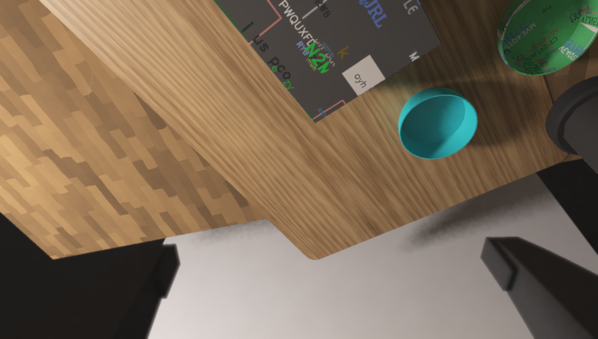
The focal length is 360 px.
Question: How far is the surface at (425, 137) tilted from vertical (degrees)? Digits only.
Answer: 90

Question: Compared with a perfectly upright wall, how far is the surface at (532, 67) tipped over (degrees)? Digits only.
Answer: 12

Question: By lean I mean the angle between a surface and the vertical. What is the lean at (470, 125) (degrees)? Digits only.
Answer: 6

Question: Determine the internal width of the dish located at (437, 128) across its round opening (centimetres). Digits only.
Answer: 7.8

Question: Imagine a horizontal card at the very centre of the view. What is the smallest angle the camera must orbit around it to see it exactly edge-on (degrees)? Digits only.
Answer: 52

